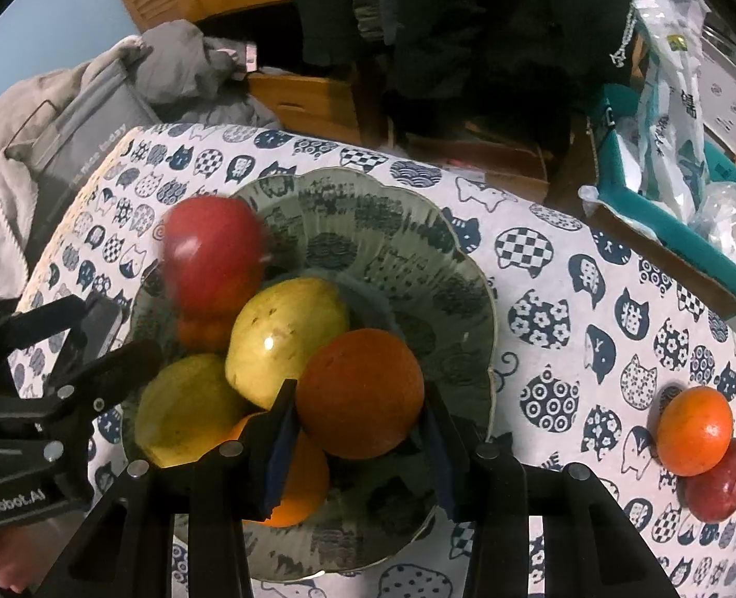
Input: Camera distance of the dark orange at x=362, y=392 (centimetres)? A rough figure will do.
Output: That's 9 centimetres.
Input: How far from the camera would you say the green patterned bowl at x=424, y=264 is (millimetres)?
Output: 201 millimetres from the camera.
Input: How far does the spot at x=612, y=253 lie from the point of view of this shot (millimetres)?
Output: Estimated at 182 millimetres.
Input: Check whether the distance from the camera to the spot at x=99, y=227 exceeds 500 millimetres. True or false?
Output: False
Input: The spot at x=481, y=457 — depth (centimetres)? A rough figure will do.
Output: The depth is 7 centimetres.
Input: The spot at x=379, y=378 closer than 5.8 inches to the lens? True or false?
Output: True
